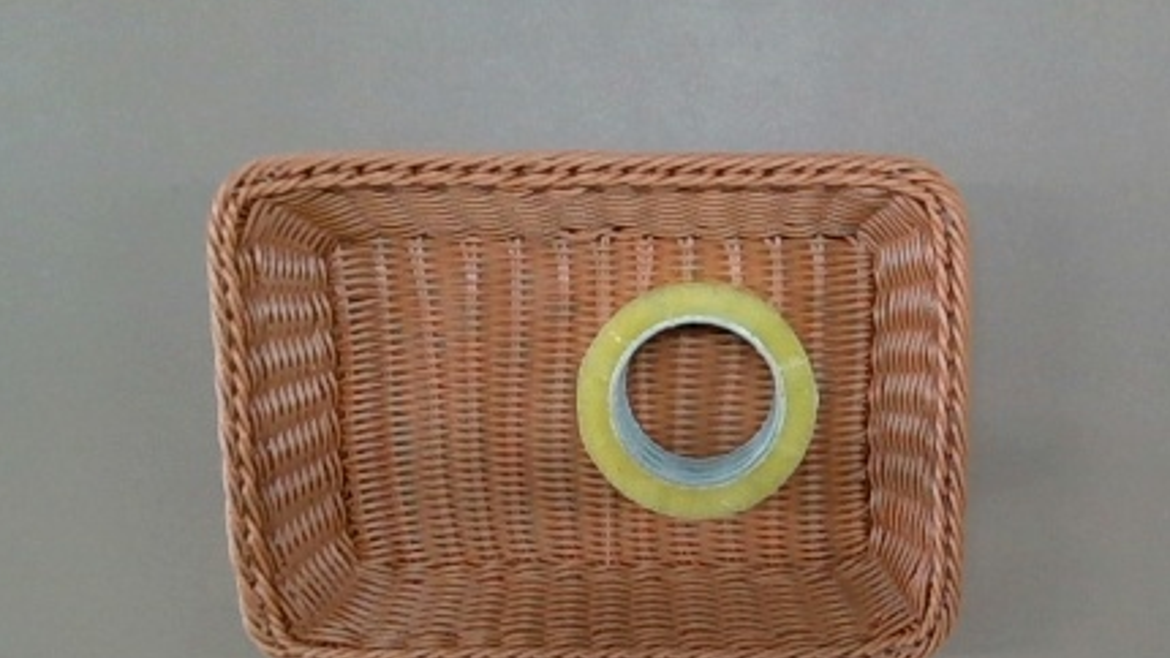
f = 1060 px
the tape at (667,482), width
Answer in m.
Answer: That'd be about 0.112 metres.
